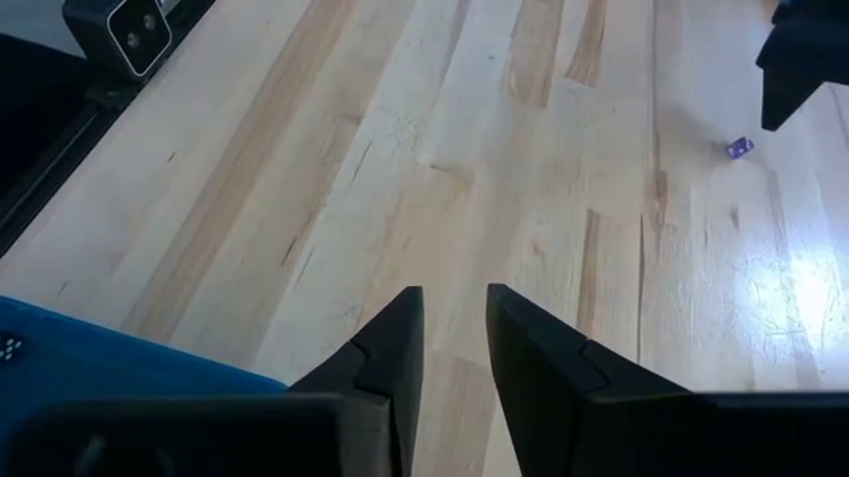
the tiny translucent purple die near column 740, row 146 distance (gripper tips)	40 centimetres
